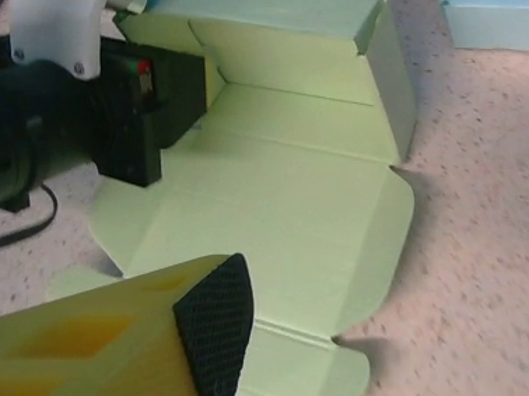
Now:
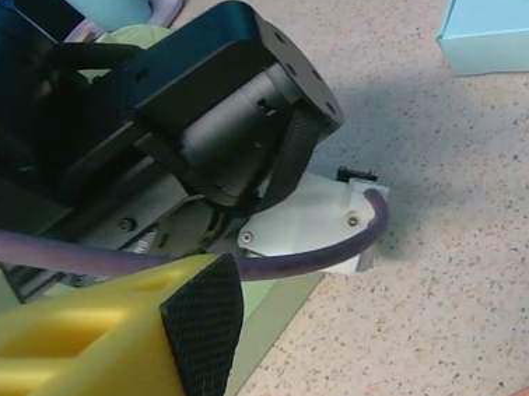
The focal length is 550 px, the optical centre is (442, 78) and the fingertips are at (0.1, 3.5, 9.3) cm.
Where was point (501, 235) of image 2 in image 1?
[527, 270]
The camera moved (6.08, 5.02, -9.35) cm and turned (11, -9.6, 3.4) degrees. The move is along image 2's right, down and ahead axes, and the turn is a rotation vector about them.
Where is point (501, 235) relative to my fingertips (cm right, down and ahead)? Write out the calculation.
Match in image 1: (527, 270)
Lens distortion: small
With the camera's turn undone = (527, 270) rotated by (-11, 9.6, -3.4) degrees = (655, 402)
Parallax in y = 402 - 235 = 167 px
Pixels from centre = 402 - 78 = 324 px
Depth = (focal length × move down - pixels from centre × move ahead) / parallax = (550 × 5.02 - 324 × (-9.35)) / 167 = (2761 - (-3029.4)) / 167 = 5790.4 / 167 = 34.7 cm
Right of the camera = (x - centre x) × depth / focal length = (501 - 442) × 34.7 / 550 = 3.7 cm
Down from the camera = (y - centre y) × depth / focal length = (235 - 78) × 34.7 / 550 = 9.9 cm
Offset = (right, down, depth) - fingertips = (3.7, 9.9, 34.7) - (0.1, 3.5, 9.3) = (3.6, 6.4, 25.4) cm
Between the fingers? no
